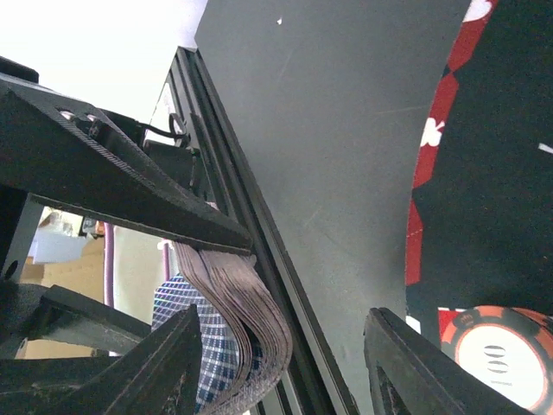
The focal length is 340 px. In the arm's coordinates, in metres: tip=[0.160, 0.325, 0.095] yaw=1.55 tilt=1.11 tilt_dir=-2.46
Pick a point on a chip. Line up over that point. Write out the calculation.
Chip: pixel (498, 343)
Going straight down, the gripper lands at: (282, 326)
Offset right in the picture ≈ 0.025 m
Offset up in the picture ≈ -0.006 m
Picture right, in the arm's axes = (cos(yaw), sin(yaw)) = (cos(1.55), sin(1.55)) = (0.021, 1.000)
Picture up, in the arm's axes = (-sin(yaw), cos(yaw)) = (-1.000, 0.021)
Move = offset right × picture right + offset up × picture up = 0.025 × (0.021, 1.000) + (-0.006) × (-1.000, 0.021) = (0.007, 0.025) m
New position = tip + move = (0.160, 0.325) + (0.007, 0.025) = (0.167, 0.350) m
Length of the move = √(0.007² + 0.025²) = 0.026 m
Lined up before the move (within 0.02 m)? 0.026 ≥ 0.02, so no
